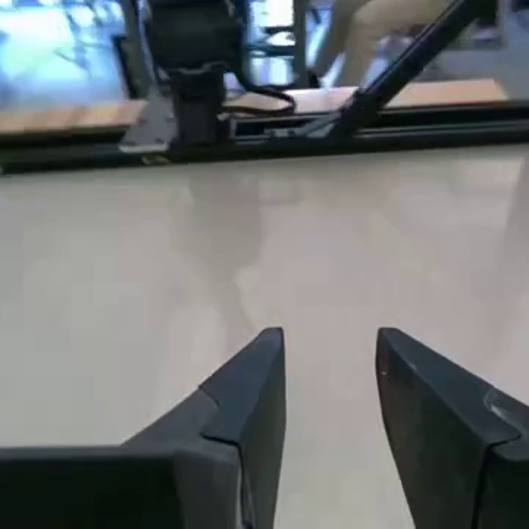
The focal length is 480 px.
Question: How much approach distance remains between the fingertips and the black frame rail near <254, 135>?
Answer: about 16.2 inches

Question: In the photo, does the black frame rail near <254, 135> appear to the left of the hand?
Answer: yes

